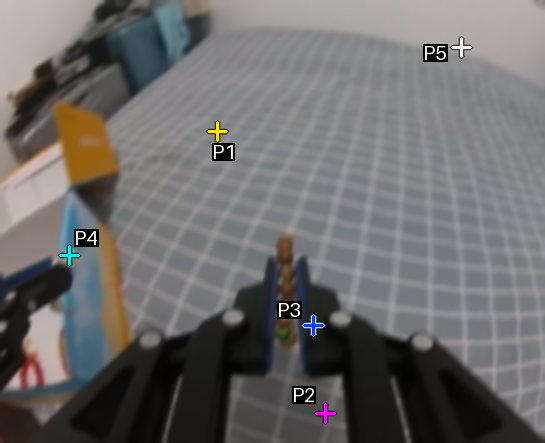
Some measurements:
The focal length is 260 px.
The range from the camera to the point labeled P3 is 8.1 centimeters.
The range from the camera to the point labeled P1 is 54.2 centimeters.
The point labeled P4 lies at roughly 13.2 centimeters from the camera.
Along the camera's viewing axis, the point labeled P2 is 21.5 centimeters out.
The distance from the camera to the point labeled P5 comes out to 64.5 centimeters.
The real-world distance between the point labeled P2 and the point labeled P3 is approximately 21.4 centimeters.
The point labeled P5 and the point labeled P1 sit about 95.9 centimeters from each other.
